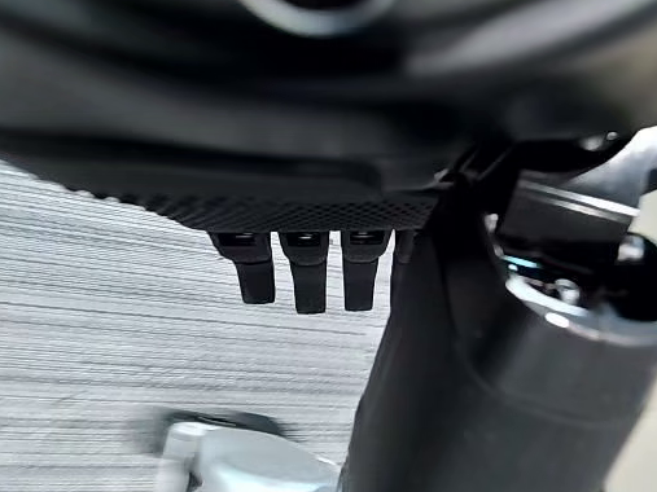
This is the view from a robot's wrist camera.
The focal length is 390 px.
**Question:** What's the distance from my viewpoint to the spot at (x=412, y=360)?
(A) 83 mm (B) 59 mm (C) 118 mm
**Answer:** B

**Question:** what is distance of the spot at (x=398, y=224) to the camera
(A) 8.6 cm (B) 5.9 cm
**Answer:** A

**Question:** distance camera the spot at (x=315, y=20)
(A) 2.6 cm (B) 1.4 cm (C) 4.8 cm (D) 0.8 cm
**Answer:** C

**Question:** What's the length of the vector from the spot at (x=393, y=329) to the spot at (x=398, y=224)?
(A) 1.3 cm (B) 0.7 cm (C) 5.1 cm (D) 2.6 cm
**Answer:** D

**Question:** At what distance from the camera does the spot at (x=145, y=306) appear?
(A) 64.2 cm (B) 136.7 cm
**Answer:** A

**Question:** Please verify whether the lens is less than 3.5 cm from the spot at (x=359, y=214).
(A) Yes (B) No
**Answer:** B

